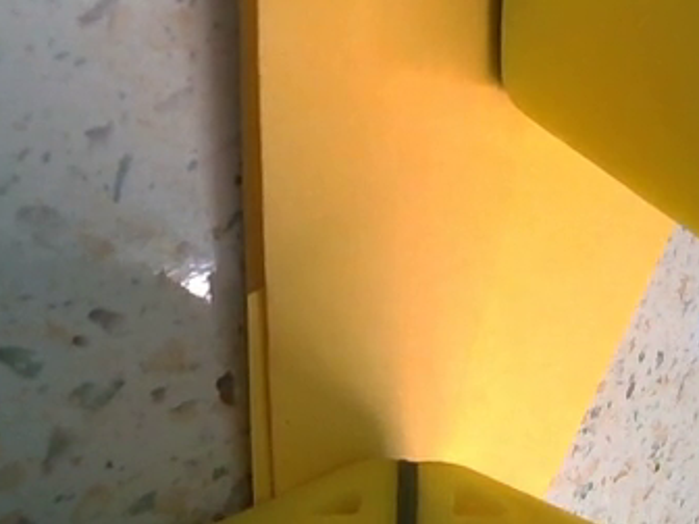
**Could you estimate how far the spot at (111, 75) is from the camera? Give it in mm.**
~60 millimeters.

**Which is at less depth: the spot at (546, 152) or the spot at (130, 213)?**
The spot at (130, 213).

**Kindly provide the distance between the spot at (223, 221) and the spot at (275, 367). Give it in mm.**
~16 millimeters.

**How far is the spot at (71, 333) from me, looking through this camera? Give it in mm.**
~65 millimeters.

